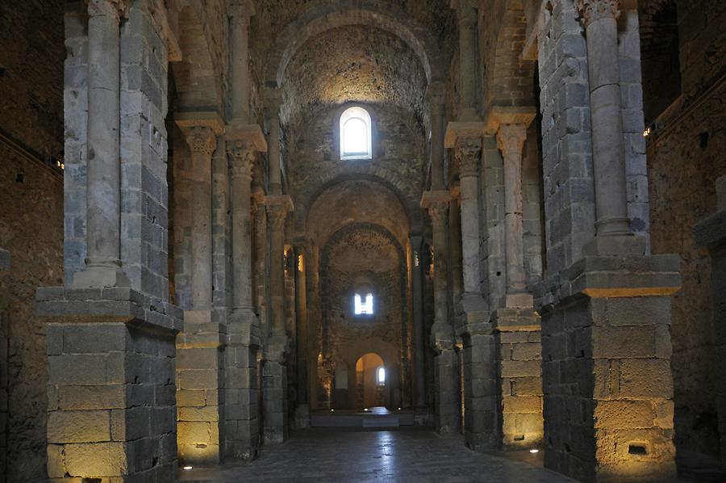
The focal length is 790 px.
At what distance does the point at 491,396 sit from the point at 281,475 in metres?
4.33

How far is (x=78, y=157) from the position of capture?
8367 mm

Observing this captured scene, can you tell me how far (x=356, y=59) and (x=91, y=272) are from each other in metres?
16.1

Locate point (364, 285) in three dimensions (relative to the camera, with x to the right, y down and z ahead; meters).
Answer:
(0.05, 1.86, 33.38)

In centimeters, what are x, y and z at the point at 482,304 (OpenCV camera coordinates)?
(218, 114, 1438)

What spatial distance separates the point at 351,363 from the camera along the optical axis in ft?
107

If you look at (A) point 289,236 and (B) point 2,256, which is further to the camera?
(A) point 289,236

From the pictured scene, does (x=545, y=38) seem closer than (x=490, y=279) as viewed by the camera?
Yes

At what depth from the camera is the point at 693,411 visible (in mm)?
12617

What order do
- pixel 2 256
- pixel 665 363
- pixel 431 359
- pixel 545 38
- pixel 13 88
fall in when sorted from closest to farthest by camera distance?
pixel 2 256, pixel 665 363, pixel 545 38, pixel 13 88, pixel 431 359

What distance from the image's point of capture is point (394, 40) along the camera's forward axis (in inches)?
835

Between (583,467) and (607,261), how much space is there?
6.95ft

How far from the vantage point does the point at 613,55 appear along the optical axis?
8219mm

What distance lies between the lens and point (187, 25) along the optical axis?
12.0 m

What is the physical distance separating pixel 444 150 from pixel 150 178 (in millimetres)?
11807

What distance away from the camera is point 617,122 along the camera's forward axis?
8.11 m

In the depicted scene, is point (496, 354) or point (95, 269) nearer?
point (95, 269)

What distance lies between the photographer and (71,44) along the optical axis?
856 cm

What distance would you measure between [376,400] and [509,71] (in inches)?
1055

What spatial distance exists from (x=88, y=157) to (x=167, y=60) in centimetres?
212

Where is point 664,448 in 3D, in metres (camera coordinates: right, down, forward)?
(2.87, 1.97, 7.52)

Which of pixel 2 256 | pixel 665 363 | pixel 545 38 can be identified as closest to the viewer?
pixel 2 256

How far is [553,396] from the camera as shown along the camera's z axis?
902 centimetres
